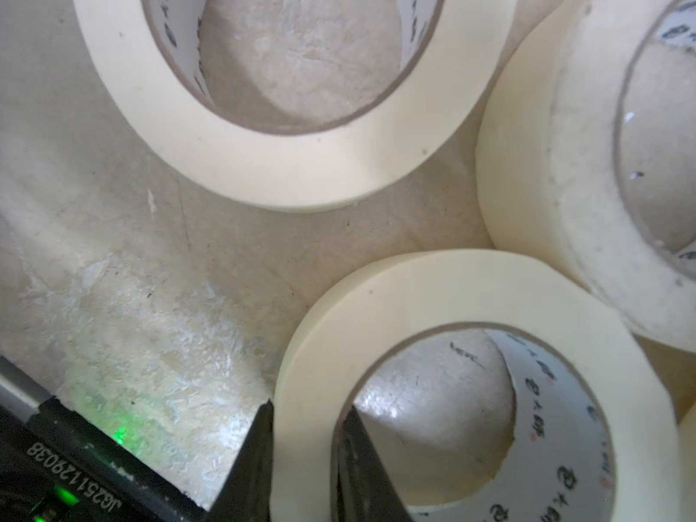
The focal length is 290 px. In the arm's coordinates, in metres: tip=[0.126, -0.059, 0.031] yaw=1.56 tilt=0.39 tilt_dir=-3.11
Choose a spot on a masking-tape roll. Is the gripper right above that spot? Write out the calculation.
Masking-tape roll: at (589, 466)
Going straight down, the gripper lands at: (309, 421)
Offset right in the image ≈ 0.083 m
Offset up in the image ≈ -0.008 m
Image right, in the arm's axes = (cos(yaw), sin(yaw)) = (cos(1.56), sin(1.56)) = (0.011, 1.000)
Image up, in the arm's axes = (-sin(yaw), cos(yaw)) = (-1.000, 0.011)
Move = offset right · image right + offset up · image up = 0.083 · (0.011, 1.000) + (-0.008) · (-1.000, 0.011) = (0.009, 0.083) m
Goal = tip + move = (0.126, -0.059) + (0.009, 0.083) = (0.135, 0.024) m
Distance to move = √(0.009² + 0.083²) = 0.083 m
Lined up (within 0.02 m)? 0.083 ≥ 0.02, so no
